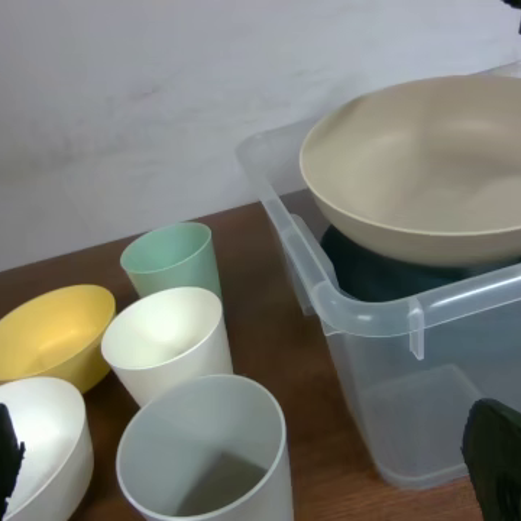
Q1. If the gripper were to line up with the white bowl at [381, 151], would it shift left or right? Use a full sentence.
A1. With the gripper as reference, the white bowl at [381, 151] sits to the right.

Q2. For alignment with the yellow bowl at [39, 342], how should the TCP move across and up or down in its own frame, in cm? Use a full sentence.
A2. Aligning the claw with the yellow bowl at [39, 342] in the end effector's frame takes 19.0 cm to the left and 18.3 cm down.

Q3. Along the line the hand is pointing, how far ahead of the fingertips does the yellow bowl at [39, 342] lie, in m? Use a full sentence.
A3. The yellow bowl at [39, 342] lies ahead of the gripper tips, along the gripper axis, by 0.282 m.

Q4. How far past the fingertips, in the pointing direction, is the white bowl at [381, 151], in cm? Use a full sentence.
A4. The approach-axis offset between the TCP and the white bowl at [381, 151] is 30.5 cm.

